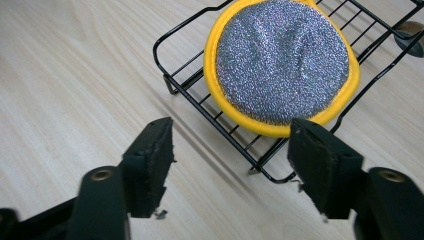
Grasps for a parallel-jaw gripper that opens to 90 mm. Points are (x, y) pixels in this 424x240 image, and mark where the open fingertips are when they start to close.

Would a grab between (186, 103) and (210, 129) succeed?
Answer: No

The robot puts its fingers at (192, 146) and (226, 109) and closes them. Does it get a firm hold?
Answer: Yes

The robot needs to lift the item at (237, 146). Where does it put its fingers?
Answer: [[210, 149], [230, 125]]

